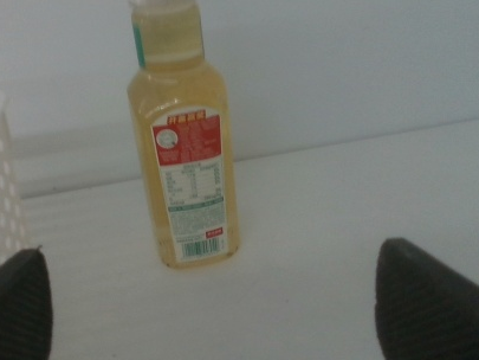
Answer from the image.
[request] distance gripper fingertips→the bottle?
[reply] 202 mm
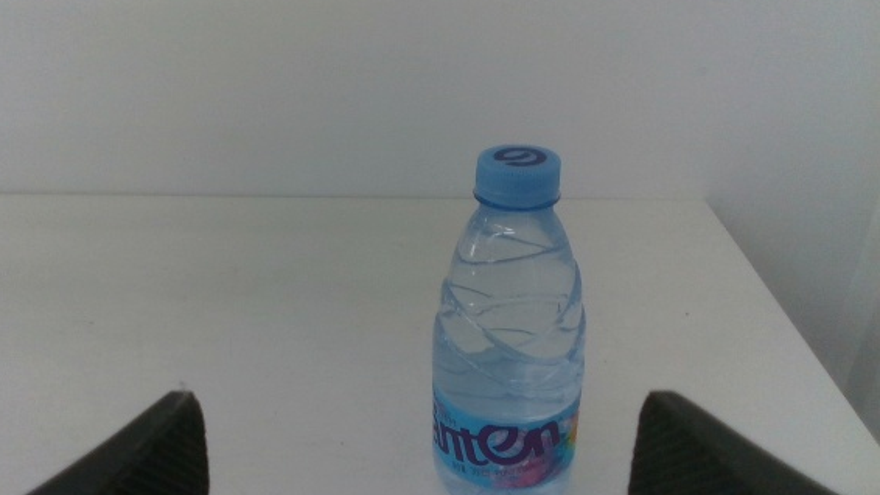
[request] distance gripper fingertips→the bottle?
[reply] 150 mm
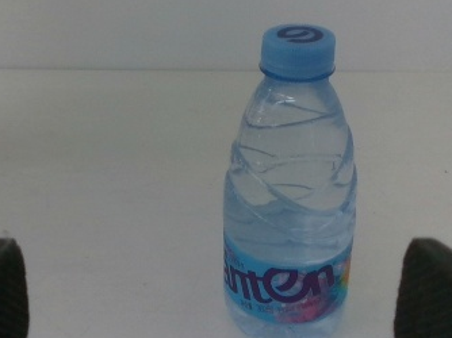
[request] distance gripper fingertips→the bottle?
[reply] 149 mm
